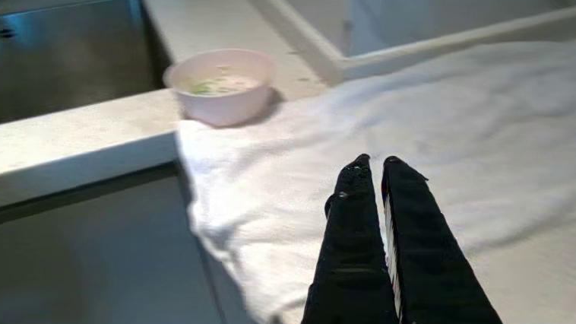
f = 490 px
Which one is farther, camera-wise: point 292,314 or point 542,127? point 542,127
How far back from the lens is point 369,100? approximately 22.3 inches
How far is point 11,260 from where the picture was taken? approximately 23.5 inches
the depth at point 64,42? approximately 37.4 inches
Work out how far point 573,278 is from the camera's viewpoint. approximately 14.0 inches
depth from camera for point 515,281 approximately 14.2 inches
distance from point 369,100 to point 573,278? approximately 11.7 inches
